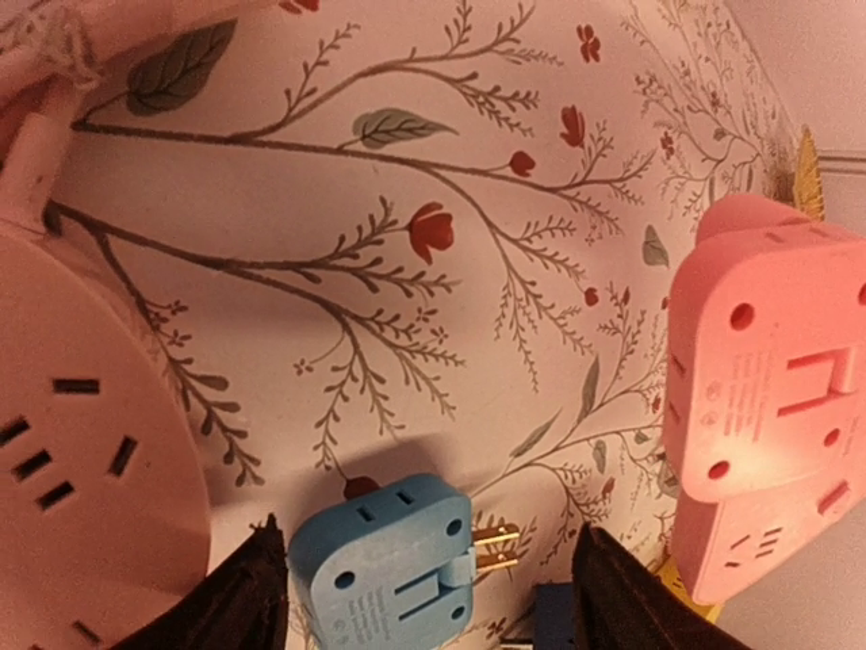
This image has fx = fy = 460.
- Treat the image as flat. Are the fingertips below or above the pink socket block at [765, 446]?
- The fingertips appear below the pink socket block at [765, 446] in the image.
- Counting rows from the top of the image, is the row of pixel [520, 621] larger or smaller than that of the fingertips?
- The row number is larger for pixel [520, 621].
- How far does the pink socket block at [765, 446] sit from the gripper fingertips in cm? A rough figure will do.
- 8 centimeters.
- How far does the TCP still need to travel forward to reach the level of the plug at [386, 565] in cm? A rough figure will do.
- 1 centimeter.
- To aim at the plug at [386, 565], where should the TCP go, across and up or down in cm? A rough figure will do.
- Left: 1 centimeter, down: 2 centimeters.
